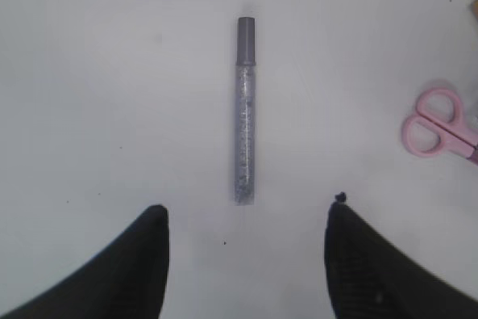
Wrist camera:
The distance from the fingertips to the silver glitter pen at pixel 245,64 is 0.167 metres.
